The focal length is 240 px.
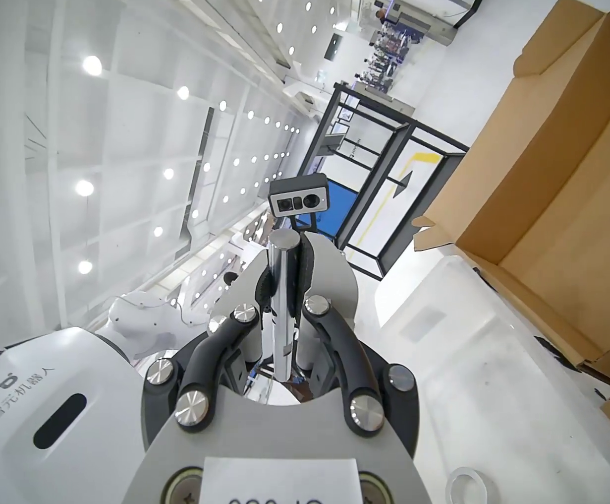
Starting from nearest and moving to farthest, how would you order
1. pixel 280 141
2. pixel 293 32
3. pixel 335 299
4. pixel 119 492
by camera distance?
pixel 335 299, pixel 119 492, pixel 293 32, pixel 280 141

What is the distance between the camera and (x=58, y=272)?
8.677ft

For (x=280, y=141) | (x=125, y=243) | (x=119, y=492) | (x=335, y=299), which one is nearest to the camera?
(x=335, y=299)

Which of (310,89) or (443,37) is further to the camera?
(310,89)

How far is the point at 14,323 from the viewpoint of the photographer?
88.29 inches

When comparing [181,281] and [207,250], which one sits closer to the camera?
[181,281]

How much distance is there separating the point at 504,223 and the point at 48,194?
11.984 ft

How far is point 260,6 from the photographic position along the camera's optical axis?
3.281 metres

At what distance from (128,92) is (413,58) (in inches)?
164.75

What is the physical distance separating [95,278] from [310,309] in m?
4.569

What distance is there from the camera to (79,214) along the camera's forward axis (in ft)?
8.804

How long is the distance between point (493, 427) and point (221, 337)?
0.315m

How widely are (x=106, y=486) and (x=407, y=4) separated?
17.963 ft

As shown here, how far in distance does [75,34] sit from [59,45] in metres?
0.203

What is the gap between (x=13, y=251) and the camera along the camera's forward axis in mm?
2001

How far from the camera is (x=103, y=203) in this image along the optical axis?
2.945 m

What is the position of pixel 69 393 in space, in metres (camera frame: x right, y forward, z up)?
(-0.297, 0.262, -0.180)

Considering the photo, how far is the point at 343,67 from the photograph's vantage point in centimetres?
438.9

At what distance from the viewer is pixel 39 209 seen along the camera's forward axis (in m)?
2.222

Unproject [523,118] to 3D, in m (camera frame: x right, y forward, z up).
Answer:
(0.302, 0.327, 0.183)

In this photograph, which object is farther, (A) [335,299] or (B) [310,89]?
(B) [310,89]

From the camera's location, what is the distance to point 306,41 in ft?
14.433

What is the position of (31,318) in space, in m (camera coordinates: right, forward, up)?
(-3.241, 2.417, -0.795)
